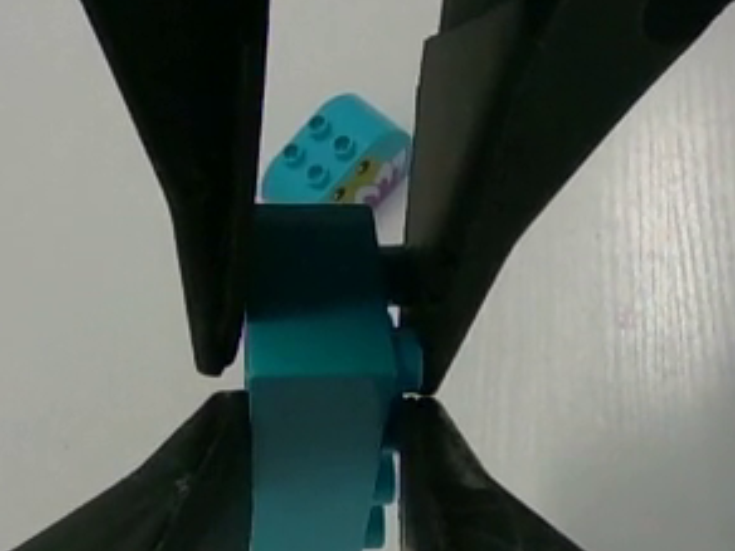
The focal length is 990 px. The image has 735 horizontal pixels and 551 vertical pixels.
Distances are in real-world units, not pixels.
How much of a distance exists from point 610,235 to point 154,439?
21.2 cm

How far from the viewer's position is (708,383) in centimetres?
35.9

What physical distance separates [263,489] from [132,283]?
0.338 m

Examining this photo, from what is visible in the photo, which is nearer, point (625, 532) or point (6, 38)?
point (625, 532)

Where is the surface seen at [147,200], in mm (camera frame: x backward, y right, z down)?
(-475, -106, -36)

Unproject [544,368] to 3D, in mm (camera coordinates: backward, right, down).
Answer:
(-382, 69, 36)

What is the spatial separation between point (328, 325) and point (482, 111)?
0.036 metres

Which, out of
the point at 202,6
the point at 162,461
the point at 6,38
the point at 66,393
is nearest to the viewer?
the point at 202,6

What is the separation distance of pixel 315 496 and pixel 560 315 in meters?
0.260

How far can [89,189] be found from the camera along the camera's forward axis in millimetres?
489

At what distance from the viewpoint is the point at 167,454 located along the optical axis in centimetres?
11.9

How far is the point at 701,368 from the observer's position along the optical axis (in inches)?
14.27

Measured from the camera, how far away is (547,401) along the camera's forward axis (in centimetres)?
37.7

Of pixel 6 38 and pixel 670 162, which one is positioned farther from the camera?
pixel 6 38

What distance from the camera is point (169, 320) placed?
0.447 metres

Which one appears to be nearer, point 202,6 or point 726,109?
point 202,6

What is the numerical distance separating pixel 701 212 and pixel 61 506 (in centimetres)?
29.8

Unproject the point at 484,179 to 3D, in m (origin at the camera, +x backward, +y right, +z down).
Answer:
(-0.109, 0.013, -0.010)

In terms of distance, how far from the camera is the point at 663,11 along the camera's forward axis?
0.088 metres

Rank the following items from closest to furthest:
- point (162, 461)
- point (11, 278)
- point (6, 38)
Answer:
point (162, 461)
point (11, 278)
point (6, 38)

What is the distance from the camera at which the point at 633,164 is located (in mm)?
398

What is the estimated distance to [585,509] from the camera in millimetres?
358

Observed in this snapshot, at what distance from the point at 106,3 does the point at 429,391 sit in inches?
3.04
